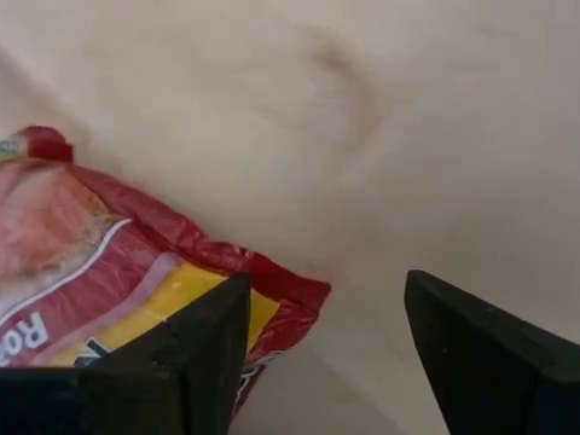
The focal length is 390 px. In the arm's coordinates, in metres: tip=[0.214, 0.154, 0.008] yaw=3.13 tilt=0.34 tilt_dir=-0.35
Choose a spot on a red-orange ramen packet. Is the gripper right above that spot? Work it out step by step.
Red-orange ramen packet: pixel (76, 261)
Spot straight below the gripper: (339, 266)
Gap right in the picture ≈ -0.068 m
Gap up in the picture ≈ 0.005 m
Picture right, in the arm's axes = (cos(yaw), sin(yaw)) = (cos(3.13), sin(3.13)) = (-1.000, 0.012)
Picture up, in the arm's axes = (-sin(yaw), cos(yaw)) = (-0.012, -1.000)
Move = gap right · picture right + gap up · picture up = -0.068 · (-1.000, 0.012) + 0.005 · (-0.012, -1.000) = (0.068, -0.006) m
Goal = tip + move = (0.214, 0.154) + (0.068, -0.006) = (0.282, 0.148) m
Distance to move = √(0.068² + (-0.006)²) = 0.068 m
Lined up (within 0.02 m)? 0.068 ≥ 0.02, so no
